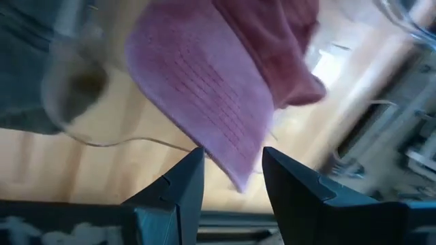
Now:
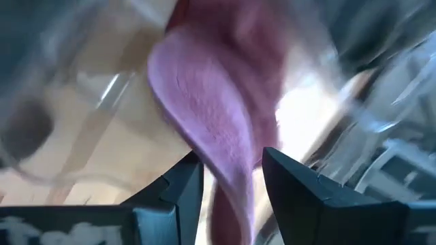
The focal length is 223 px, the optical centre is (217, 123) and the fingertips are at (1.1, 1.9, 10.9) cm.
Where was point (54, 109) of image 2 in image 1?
[104, 72]
